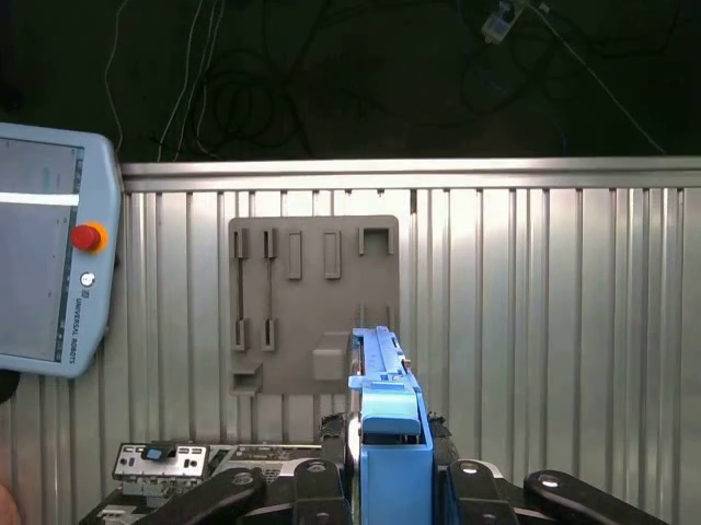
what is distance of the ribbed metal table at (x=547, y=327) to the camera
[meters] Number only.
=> 0.523
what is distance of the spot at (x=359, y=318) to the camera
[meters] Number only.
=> 0.519
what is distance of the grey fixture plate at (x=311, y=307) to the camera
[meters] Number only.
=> 0.525
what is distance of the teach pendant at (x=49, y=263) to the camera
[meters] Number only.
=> 0.515
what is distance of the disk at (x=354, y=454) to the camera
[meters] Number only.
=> 0.131
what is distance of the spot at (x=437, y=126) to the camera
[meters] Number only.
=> 1.342
